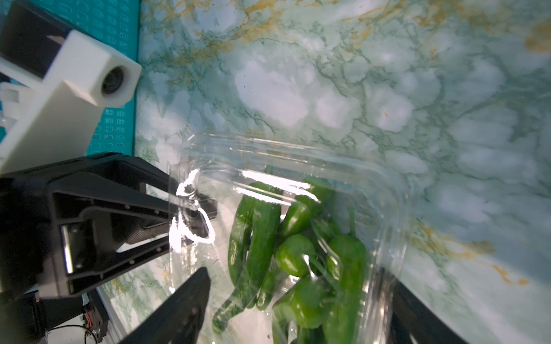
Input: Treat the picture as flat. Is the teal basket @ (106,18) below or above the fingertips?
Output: above
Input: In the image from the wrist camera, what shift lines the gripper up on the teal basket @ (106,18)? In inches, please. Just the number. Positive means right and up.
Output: [-8.8, 5.4]
